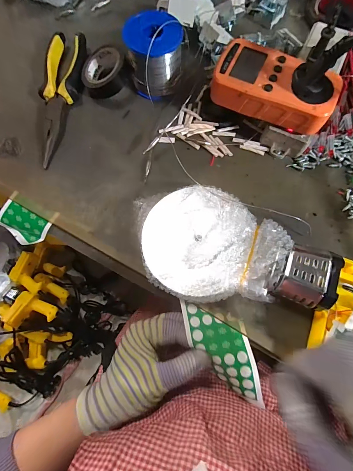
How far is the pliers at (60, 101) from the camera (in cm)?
30.9
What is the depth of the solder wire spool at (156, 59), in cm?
29.3
